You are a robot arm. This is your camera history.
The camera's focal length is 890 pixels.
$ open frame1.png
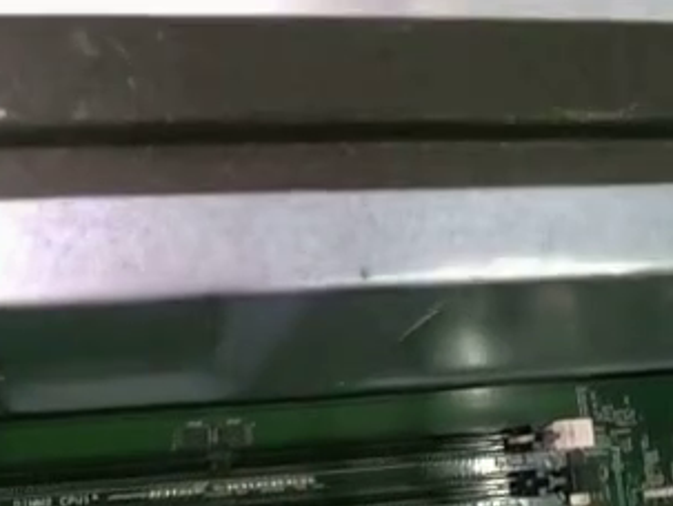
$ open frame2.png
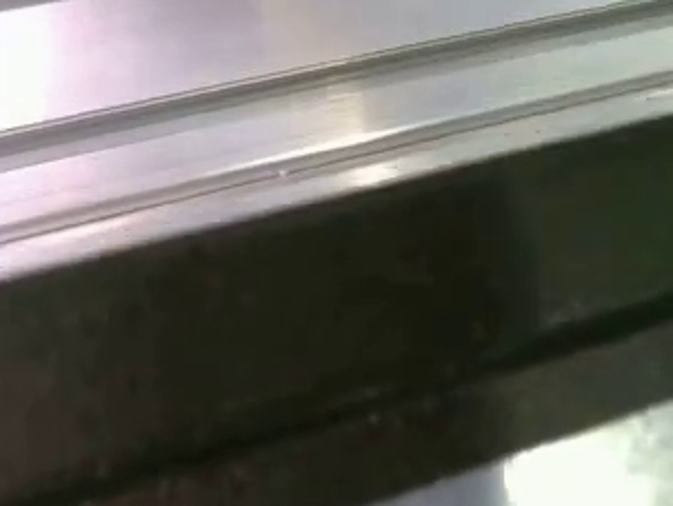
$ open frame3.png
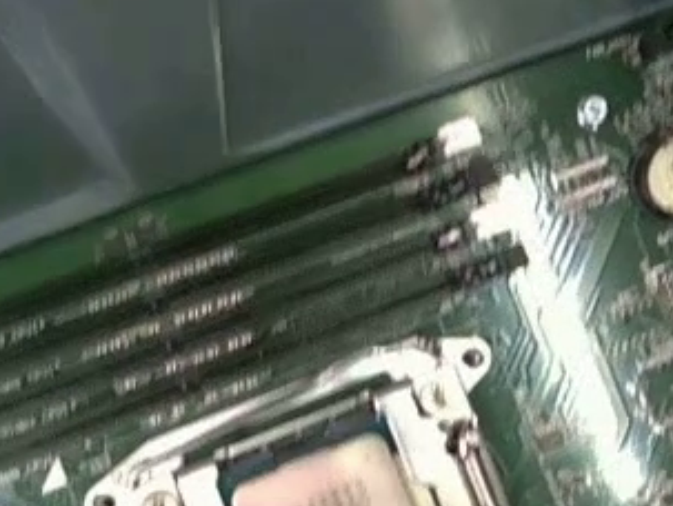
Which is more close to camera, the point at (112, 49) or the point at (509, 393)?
The point at (112, 49).
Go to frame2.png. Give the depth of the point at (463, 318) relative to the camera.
3 cm.
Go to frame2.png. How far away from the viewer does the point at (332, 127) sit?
22 cm.
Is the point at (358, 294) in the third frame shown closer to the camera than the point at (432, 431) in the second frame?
No.
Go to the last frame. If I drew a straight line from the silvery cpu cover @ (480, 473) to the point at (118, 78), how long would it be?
13 cm.
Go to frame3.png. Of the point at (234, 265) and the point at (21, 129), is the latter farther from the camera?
No.
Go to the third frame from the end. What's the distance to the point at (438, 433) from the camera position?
20 cm.
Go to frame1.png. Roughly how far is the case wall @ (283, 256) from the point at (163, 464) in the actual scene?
15 cm.
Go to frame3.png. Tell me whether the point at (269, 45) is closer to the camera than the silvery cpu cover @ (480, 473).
Yes.
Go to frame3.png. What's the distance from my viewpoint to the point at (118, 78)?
14 cm.
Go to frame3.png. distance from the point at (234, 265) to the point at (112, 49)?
9 cm.
